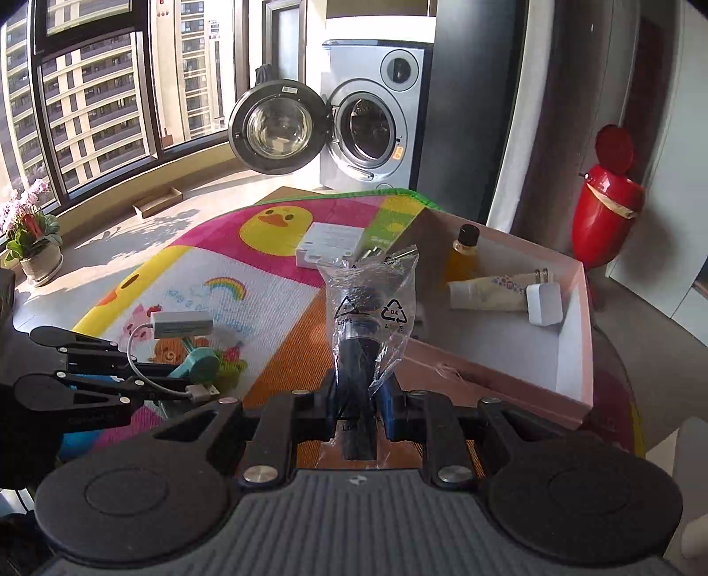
Between point (x=110, y=240) and point (x=205, y=382), the one that lies farther from the camera is point (x=110, y=240).
The distance separating point (x=162, y=202) and point (x=636, y=306) is roughly 2562 millimetres.
Looking through the camera, point (x=636, y=306) is about 1150 millimetres away.
From where the picture was taken, point (x=109, y=256) is about 1289 millimetres away.
Relative to the camera, point (x=311, y=314) sits at a depth of 324 millimetres.
